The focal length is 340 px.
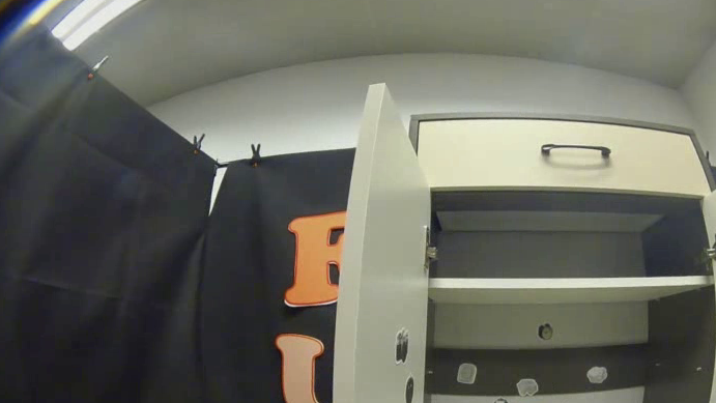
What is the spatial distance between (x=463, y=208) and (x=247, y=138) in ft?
7.225

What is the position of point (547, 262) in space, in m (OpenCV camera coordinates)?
(0.397, 0.135, 0.602)

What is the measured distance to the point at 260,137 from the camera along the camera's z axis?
2.366m

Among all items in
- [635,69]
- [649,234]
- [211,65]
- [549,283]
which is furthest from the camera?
[211,65]

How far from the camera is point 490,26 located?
1.871m

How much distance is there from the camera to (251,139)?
238.3 cm

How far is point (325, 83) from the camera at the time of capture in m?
2.415

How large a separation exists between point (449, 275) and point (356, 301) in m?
0.529

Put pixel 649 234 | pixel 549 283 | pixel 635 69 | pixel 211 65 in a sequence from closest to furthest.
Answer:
1. pixel 549 283
2. pixel 649 234
3. pixel 635 69
4. pixel 211 65

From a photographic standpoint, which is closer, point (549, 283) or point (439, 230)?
point (549, 283)

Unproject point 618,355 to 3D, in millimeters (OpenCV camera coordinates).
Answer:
(528, 340, 450)

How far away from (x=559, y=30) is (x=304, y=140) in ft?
6.413

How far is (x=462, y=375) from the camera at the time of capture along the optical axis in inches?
22.13

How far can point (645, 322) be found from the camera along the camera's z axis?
0.455m

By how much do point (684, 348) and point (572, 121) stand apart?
1.675 feet

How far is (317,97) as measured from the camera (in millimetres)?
2373

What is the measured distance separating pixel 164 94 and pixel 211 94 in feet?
2.262

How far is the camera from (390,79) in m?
2.271

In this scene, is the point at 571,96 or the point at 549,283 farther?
the point at 571,96

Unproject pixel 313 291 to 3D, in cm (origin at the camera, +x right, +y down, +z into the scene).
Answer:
(-12.7, 27.2, 86.5)

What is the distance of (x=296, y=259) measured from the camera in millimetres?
928

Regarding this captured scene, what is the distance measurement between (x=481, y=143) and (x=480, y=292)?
269mm

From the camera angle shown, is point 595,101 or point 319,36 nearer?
point 595,101
